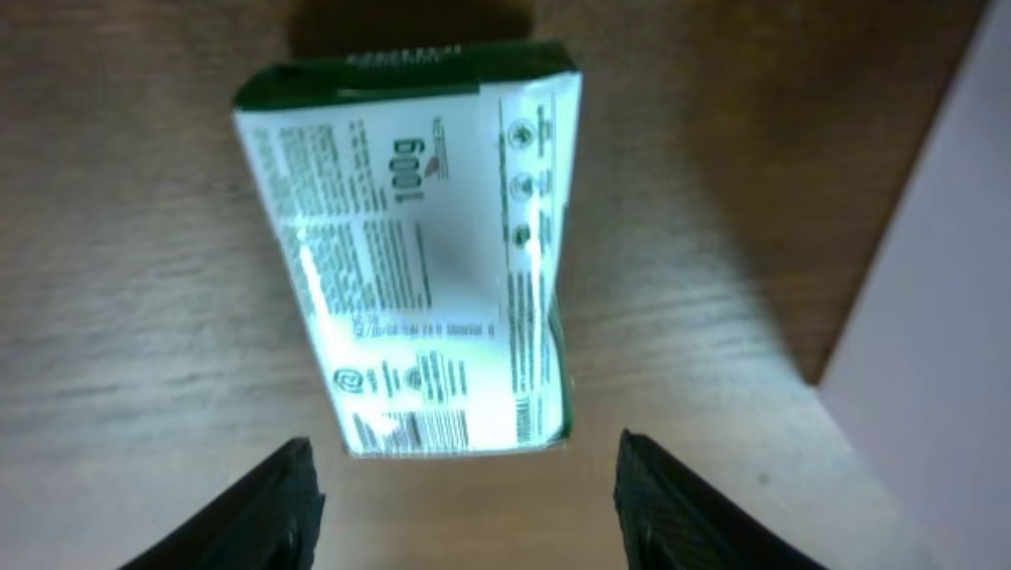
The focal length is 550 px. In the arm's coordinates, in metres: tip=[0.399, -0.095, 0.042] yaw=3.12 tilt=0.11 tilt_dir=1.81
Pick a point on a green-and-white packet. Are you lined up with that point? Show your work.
Green-and-white packet: at (413, 270)
Going straight down, the gripper lands at: (466, 376)
Gap right in the image ≈ -0.010 m
Gap up in the image ≈ 0.026 m
Image right, in the arm's axes = (cos(yaw), sin(yaw)) = (cos(3.12), sin(3.12)) = (-1.000, 0.022)
Image up, in the arm's axes = (-sin(yaw), cos(yaw)) = (-0.022, -1.000)
Move = gap right * image right + gap up * image up = -0.010 * (-1.000, 0.022) + 0.026 * (-0.022, -1.000) = (0.009, -0.026) m
Target = tip + move = (0.399, -0.095) + (0.009, -0.026) = (0.408, -0.121) m
Length of the move = sqrt(0.009^2 + (-0.026)^2) = 0.028 m
Lined up (within 0.02 m)? 0.028 >= 0.02, so no
